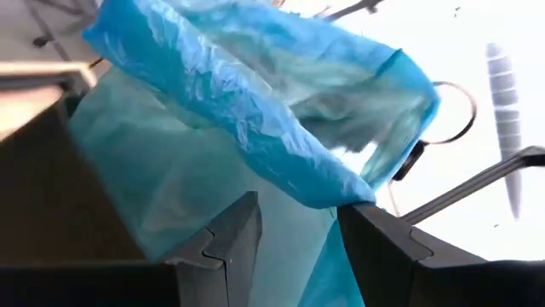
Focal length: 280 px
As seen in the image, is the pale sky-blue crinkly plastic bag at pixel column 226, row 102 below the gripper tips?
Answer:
no
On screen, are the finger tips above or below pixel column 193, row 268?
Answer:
above
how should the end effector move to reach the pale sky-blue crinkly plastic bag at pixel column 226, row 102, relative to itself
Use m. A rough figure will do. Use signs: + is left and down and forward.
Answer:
[0.03, -0.04, 0.01]
